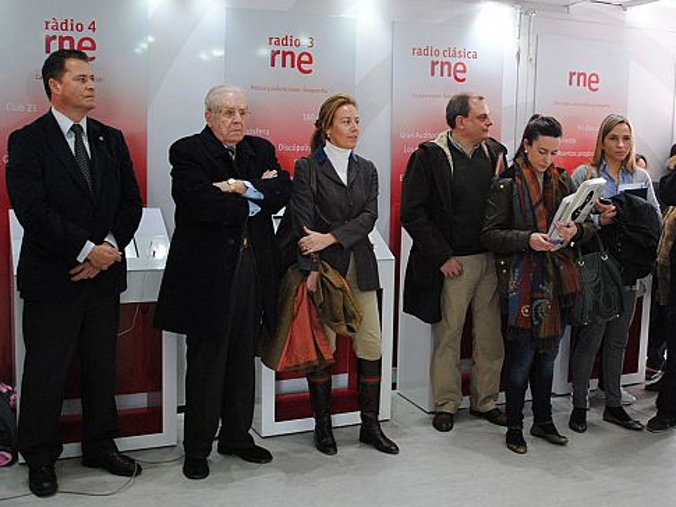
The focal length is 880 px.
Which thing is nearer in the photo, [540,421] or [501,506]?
[501,506]

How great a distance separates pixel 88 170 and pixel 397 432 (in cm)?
213

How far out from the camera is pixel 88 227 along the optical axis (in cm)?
391

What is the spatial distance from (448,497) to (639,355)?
235 centimetres

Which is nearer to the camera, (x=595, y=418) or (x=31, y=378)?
(x=31, y=378)

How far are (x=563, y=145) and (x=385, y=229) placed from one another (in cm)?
160

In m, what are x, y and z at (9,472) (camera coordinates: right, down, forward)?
(-1.51, 1.01, 4.21)

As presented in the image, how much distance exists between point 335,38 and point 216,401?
8.32ft

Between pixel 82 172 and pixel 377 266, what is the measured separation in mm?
1527

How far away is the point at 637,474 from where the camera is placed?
4192 millimetres

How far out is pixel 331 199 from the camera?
432 cm

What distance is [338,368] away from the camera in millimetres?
5084

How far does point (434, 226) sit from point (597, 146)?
1035mm

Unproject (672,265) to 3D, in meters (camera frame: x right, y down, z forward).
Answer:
(1.80, 0.06, 4.63)

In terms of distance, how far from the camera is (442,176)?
15.3 feet

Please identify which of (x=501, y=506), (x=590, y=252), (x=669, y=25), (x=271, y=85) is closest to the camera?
(x=501, y=506)

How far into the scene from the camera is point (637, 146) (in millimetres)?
6712

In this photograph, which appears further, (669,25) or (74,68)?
(669,25)

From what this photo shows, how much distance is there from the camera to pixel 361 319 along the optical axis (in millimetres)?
4453

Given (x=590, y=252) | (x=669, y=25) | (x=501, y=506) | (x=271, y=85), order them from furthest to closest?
(x=669, y=25) → (x=271, y=85) → (x=590, y=252) → (x=501, y=506)

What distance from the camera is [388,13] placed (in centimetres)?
570

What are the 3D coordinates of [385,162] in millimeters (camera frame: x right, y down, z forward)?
(316, -606, 5819)

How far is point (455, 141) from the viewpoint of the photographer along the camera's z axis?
4.73m
